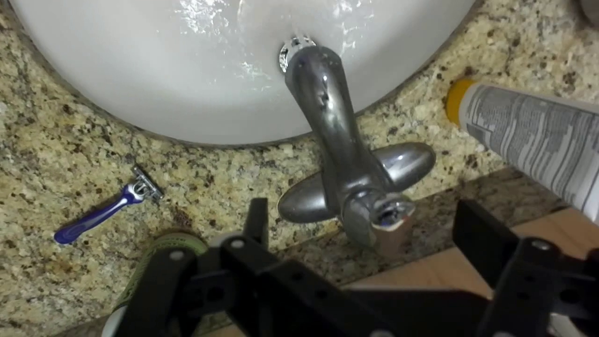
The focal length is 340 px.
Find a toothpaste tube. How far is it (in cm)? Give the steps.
Position in the image: (528, 135)
Endpoints: (516, 167), (563, 99)
Size in the image = sqrt((563 - 516)^2 + (167 - 99)^2) = 83 px
Actual size: about 4.8 cm
Distance = focal length * actual size / size in the image = 340 * 4.8 / 83 = 19.7 cm
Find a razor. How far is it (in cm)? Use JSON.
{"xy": [96, 218], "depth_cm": 31.1}
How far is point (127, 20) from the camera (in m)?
0.286
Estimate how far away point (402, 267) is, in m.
0.288
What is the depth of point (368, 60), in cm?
30.1
